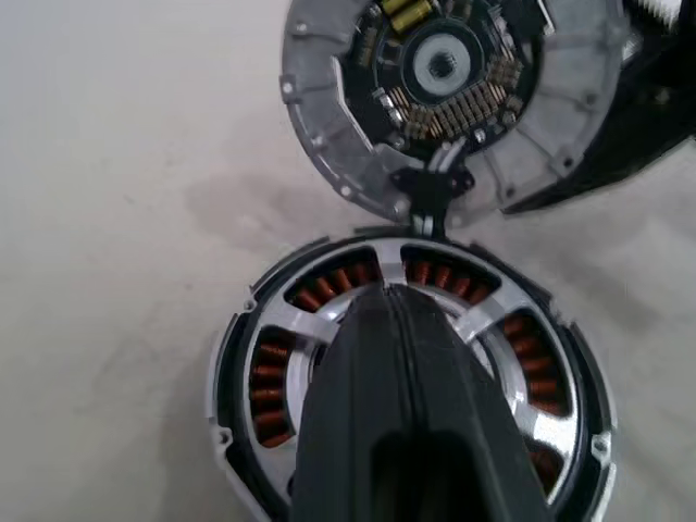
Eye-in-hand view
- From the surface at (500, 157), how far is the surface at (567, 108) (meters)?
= 0.019
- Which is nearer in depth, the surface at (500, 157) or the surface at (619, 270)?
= surface at (500, 157)
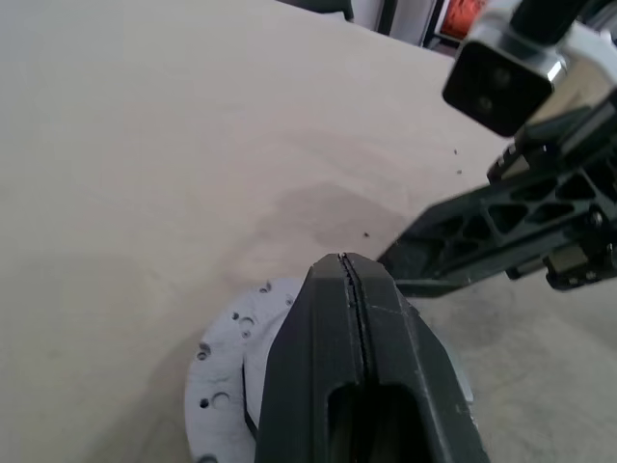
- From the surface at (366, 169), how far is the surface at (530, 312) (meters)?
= 0.135
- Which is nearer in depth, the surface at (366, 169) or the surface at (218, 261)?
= surface at (218, 261)
